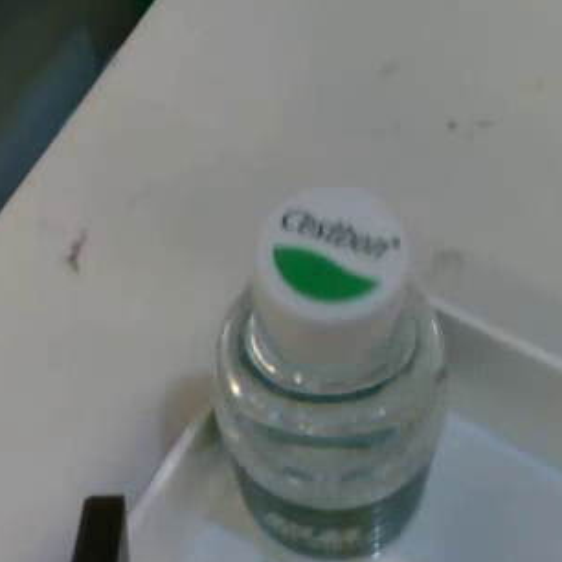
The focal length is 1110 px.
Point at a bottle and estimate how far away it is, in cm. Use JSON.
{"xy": [331, 370], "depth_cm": 23.2}
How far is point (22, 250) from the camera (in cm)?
45.1
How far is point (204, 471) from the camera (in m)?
0.360
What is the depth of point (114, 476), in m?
0.407
